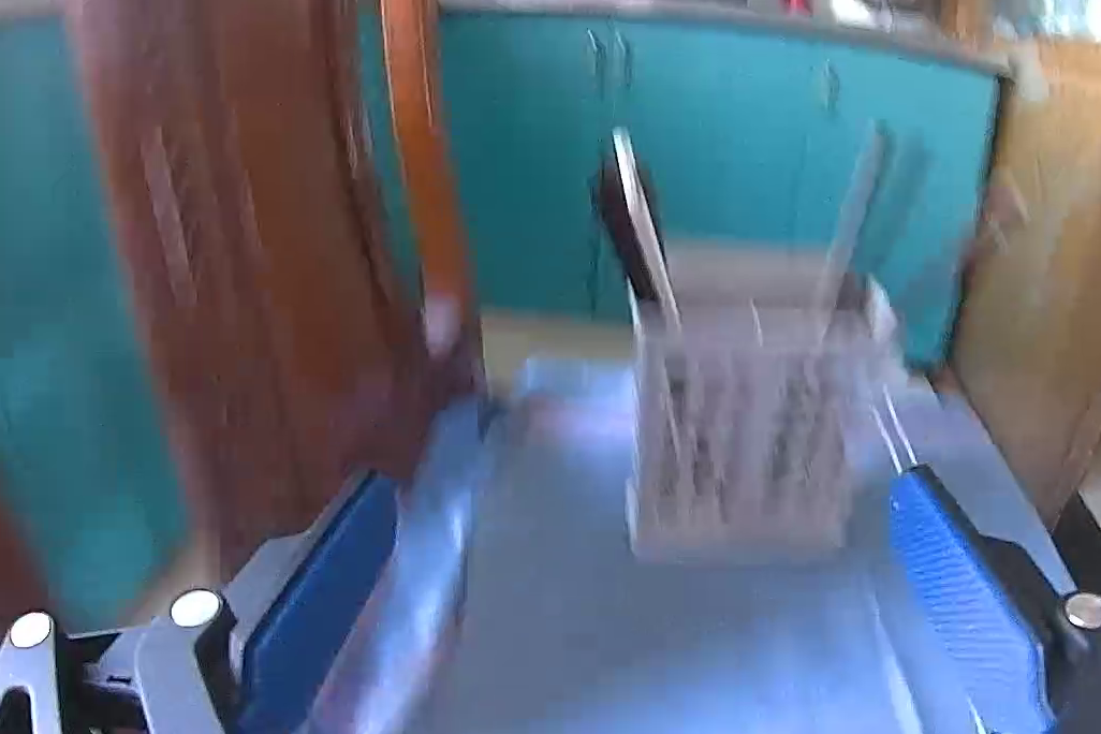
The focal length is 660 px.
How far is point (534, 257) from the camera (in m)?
1.49
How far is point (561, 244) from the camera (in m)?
1.47
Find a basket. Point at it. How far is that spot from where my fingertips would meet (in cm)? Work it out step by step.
Where the fingertips would meet: at (635, 467), depth ≈ 13.1 cm
Basket: at (747, 395), depth ≈ 33.6 cm
Ahead = object depth - fingertip depth = 33.6 - 13.1 = 20.5 cm
Right of the fingertips ≈ 5.7 cm
Down from the fingertips ≈ 1.7 cm
Distance = √(ahead² + right² + down²) = √(20.5² + 5.7² + 1.7²) = 21.3 cm
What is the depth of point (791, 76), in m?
1.28
